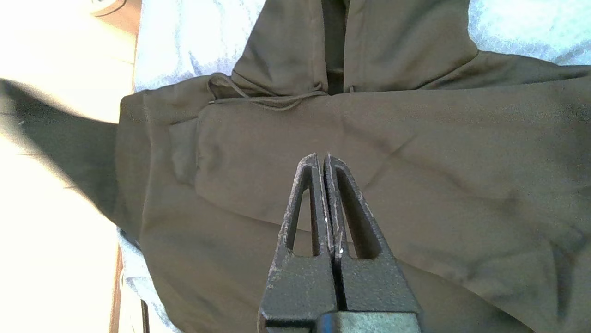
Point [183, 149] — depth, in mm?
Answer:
407 mm
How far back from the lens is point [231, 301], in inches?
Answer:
15.4 in
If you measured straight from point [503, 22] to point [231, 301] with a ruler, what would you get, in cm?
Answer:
43.1 cm
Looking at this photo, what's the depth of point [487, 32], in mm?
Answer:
264 mm
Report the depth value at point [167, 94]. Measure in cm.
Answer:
41.2 cm
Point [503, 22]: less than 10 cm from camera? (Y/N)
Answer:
N
